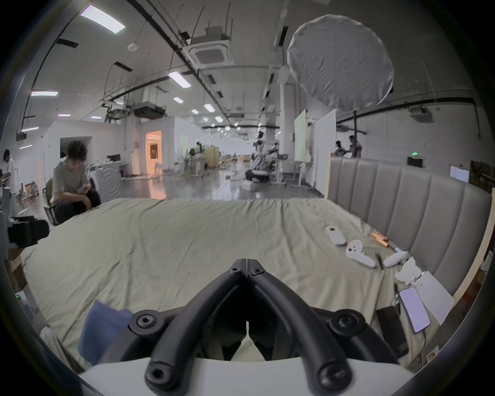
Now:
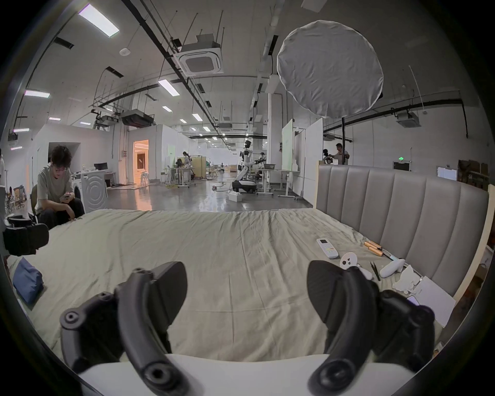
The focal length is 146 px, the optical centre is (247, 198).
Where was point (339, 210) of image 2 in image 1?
[349, 201]
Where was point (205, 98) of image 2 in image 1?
[217, 89]
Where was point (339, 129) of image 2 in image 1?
[352, 121]
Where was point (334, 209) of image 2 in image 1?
[344, 200]
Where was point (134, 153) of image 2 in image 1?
[146, 144]
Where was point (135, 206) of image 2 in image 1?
[149, 195]
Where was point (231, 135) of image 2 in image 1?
[243, 125]
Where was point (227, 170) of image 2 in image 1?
[240, 159]
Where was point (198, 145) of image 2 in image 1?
[211, 135]
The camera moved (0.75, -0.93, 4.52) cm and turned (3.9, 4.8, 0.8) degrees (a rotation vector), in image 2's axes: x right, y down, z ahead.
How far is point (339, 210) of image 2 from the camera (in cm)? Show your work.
In image 1: (349, 201)
Lens distortion: too large to triangulate
Depth by eye ≈ 78.1 cm
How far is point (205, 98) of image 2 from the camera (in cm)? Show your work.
In image 1: (217, 89)
Lens distortion: too large to triangulate
Depth by eye ≈ 612.3 cm
